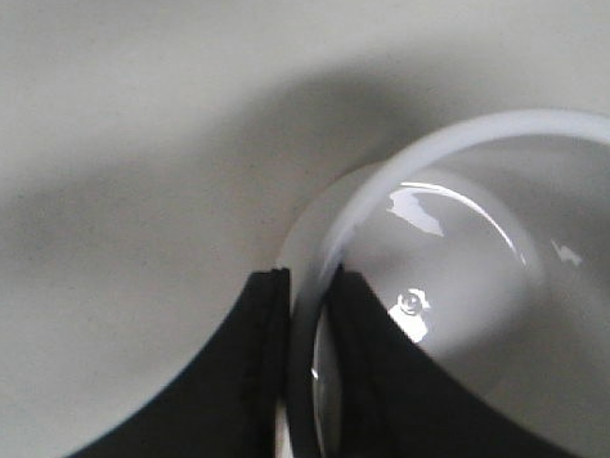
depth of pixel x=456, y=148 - 114 millimetres
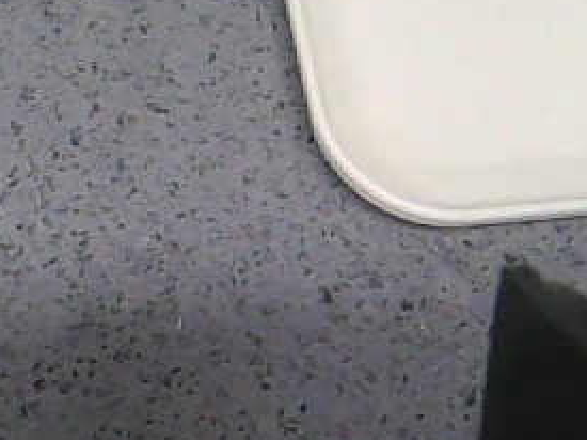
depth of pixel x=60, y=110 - 270 millimetres
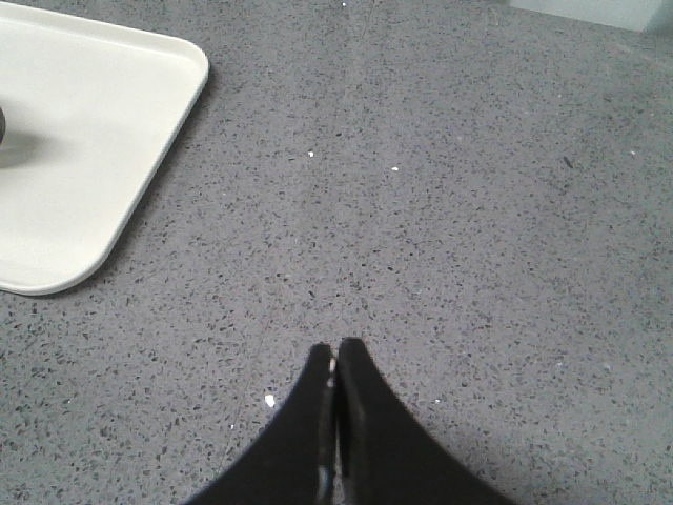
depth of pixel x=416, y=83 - 394 millimetres
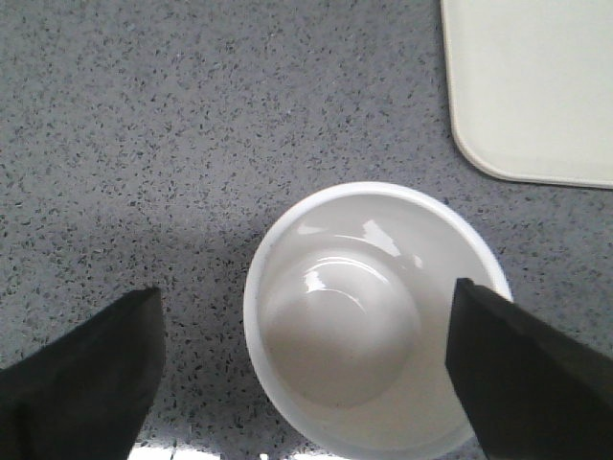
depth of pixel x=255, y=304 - 162 millimetres
